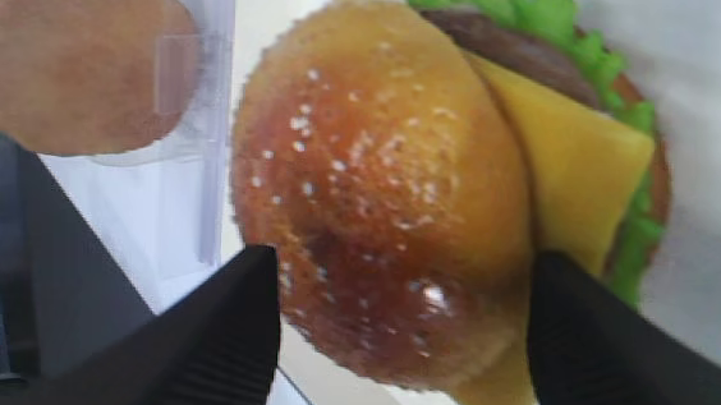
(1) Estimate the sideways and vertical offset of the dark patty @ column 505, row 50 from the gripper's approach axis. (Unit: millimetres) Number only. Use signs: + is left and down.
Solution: [-20, -40]
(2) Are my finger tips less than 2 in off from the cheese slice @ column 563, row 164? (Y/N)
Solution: Y
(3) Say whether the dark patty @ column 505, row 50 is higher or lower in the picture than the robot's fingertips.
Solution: higher
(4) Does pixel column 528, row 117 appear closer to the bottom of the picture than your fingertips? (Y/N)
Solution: N
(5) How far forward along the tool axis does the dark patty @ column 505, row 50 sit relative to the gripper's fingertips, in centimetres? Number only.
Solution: 2.5
